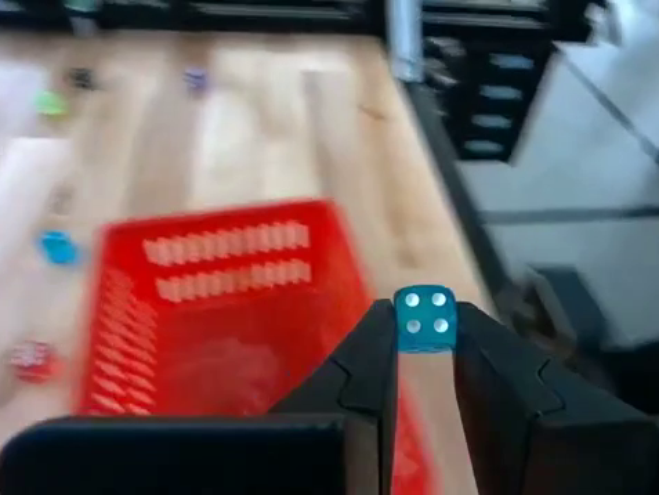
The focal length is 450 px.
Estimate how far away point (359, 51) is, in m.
0.50
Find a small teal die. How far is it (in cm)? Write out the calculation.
Pixel: (426, 313)
Edge pixels: (425, 285), (425, 351)
Size in the image = 351 - 285 = 66 px
Physical size ≈ 1.5 cm
Distance from the camera = focal length · physical size / size in the image = 450 · 1.5 / 66 = 10.2 cm
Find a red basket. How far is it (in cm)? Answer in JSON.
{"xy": [232, 299], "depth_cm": 25.1}
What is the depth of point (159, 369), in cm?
21.9
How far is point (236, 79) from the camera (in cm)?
43.2
